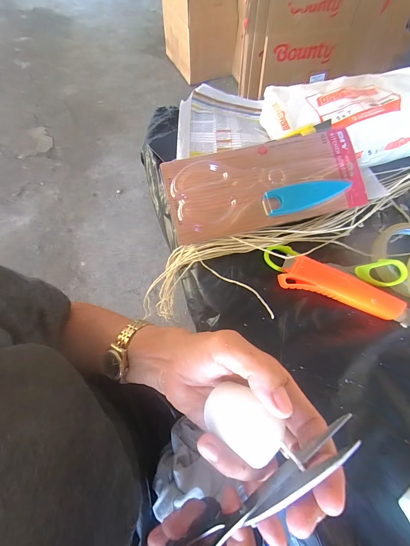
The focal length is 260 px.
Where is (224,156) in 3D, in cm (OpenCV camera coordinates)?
(2.3, -14.1, 31.4)

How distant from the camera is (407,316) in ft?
0.917

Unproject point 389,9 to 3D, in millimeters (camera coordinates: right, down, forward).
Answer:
(833, -1186, 1167)

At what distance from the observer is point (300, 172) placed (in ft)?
1.035

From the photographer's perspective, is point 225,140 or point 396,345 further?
point 225,140

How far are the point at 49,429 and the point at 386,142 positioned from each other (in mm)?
481

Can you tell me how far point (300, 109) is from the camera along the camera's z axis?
1.149 feet

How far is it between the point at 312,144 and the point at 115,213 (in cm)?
107.8

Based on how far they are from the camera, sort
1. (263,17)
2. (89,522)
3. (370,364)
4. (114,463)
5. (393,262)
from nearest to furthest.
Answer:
(89,522) < (114,463) < (370,364) < (393,262) < (263,17)

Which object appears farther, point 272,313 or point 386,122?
point 386,122

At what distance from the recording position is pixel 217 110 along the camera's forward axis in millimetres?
400

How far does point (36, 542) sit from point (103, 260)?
3.450 ft

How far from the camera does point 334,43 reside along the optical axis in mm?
1216

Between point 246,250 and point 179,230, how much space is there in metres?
0.082

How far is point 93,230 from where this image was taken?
117.6 cm

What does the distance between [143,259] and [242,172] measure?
2.897 ft

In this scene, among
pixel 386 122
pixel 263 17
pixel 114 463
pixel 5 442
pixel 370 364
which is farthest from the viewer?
pixel 263 17

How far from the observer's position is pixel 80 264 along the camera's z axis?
110.4cm

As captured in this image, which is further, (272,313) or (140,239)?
(140,239)

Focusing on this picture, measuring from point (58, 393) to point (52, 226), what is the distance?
3.944 feet

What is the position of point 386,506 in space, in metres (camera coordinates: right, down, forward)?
(0.147, 0.190, 0.211)

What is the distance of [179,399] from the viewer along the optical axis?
0.637 feet

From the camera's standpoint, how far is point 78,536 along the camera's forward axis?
0.180 m
